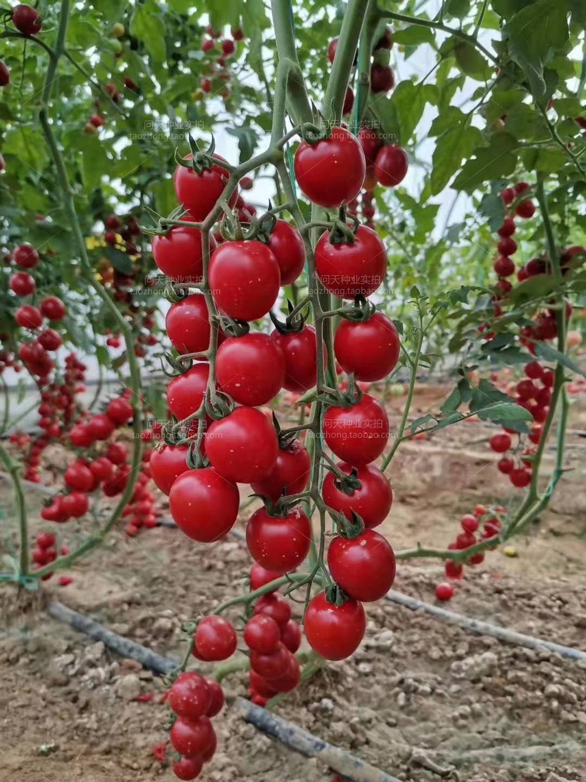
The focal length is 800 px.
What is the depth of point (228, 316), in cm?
33.2
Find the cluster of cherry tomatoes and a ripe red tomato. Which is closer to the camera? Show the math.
Cluster of cherry tomatoes: at (467, 538), depth ≈ 78.8 cm
Ripe red tomato: at (244, 278), depth ≈ 31.7 cm
Depths: 31.7 < 78.8
Closer to the camera: ripe red tomato
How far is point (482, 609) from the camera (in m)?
0.839
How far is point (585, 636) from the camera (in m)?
0.765
